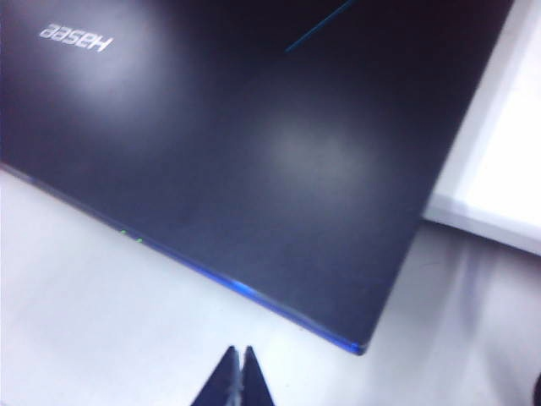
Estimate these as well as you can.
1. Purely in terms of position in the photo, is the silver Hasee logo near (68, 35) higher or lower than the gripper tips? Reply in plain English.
In the photo, the silver Hasee logo near (68, 35) appears higher than the gripper tips.
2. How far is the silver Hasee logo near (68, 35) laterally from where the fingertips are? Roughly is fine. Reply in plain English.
Should be 10 centimeters to the left.
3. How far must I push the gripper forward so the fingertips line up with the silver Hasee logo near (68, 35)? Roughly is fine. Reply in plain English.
Still 15 centimeters.
